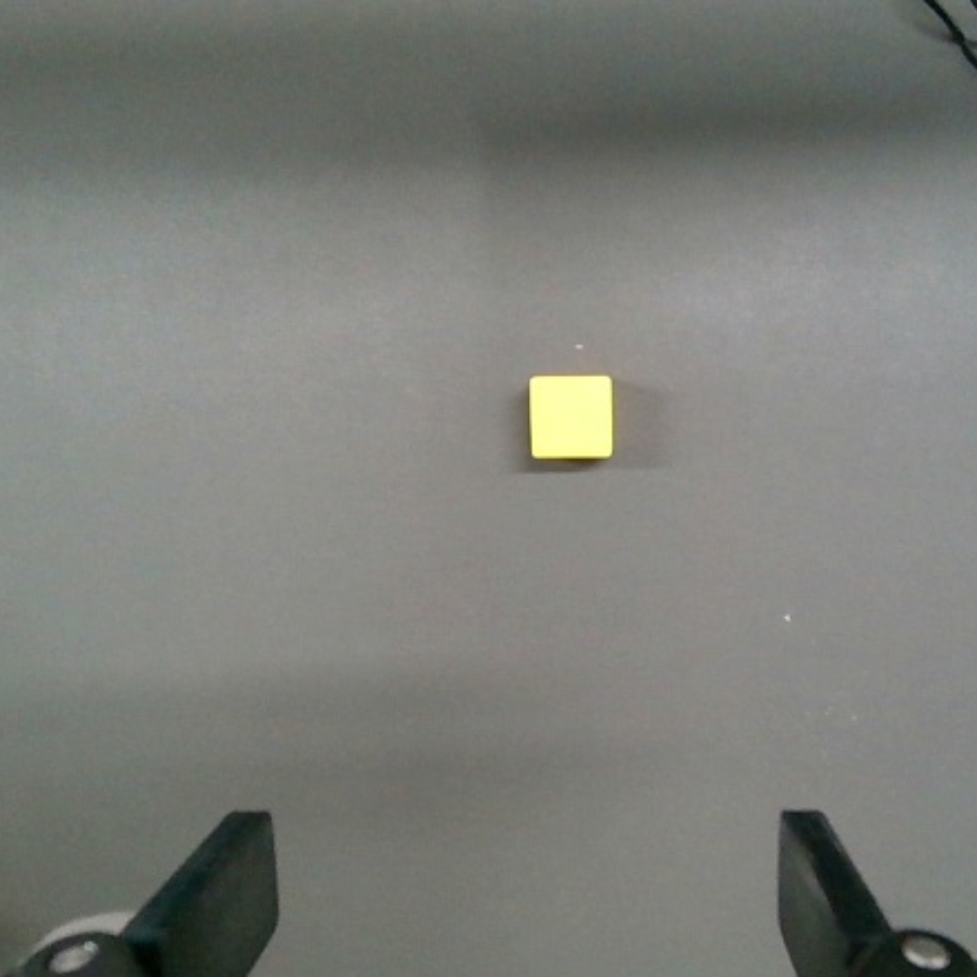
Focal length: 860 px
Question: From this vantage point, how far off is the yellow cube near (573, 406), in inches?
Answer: Approx. 21.1 in

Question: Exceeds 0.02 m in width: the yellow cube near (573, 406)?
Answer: Yes

